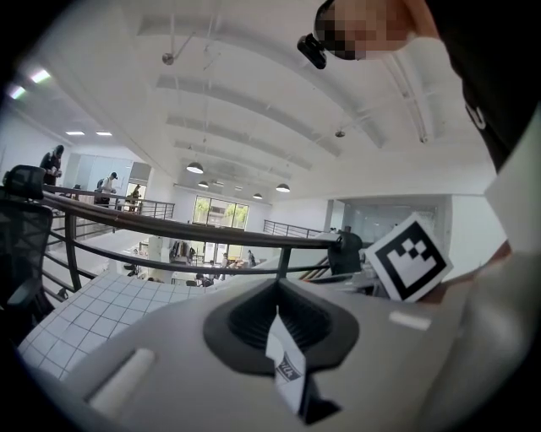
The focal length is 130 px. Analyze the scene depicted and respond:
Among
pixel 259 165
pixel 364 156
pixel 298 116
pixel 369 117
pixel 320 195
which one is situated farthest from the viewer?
pixel 259 165

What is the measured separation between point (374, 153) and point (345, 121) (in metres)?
1.535

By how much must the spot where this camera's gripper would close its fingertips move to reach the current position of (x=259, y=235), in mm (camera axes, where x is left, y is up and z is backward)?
(83, -62, -593)

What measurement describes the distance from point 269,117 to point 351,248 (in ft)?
10.853

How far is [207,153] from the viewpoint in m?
4.550

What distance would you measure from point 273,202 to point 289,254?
605.5cm

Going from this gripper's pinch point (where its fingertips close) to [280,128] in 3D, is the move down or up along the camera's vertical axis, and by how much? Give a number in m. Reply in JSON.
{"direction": "up", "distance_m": 2.558}

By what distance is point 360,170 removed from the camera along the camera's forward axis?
11.259 ft

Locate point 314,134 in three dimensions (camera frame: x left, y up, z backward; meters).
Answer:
(-1.234, 2.365, -3.253)

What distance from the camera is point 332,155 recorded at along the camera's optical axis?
4017 millimetres

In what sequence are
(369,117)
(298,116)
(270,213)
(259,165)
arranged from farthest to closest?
1. (270,213)
2. (259,165)
3. (298,116)
4. (369,117)

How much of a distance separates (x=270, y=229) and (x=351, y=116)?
5333mm

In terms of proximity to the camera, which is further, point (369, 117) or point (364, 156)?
point (364, 156)

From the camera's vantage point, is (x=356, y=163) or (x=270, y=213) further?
(x=270, y=213)

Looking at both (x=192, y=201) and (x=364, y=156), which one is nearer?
(x=364, y=156)

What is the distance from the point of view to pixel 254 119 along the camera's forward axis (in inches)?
118.21

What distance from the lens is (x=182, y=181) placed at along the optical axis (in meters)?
5.494

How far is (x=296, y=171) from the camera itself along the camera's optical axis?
18.470 ft

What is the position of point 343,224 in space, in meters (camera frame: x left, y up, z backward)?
(-2.820, -0.382, -4.669)

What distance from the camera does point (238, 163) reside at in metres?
5.126

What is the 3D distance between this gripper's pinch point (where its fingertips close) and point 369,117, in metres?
3.587

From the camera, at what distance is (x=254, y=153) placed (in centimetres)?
467.1

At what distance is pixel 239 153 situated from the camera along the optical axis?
4.756 metres

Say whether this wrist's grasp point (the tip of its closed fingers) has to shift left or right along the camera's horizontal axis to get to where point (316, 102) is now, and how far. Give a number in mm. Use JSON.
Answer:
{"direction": "right", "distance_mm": 941}

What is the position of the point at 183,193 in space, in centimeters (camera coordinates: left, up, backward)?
(446.9, 109.6, -562.1)

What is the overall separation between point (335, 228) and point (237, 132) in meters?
5.013

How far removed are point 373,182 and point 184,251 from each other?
28.114 ft
